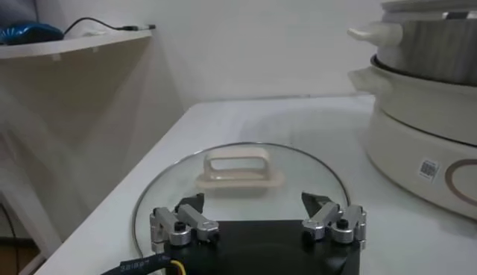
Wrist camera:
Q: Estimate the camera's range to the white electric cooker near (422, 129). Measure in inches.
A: 10.7 inches.
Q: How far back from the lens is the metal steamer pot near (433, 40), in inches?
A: 9.2 inches.
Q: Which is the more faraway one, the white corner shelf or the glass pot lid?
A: The white corner shelf.
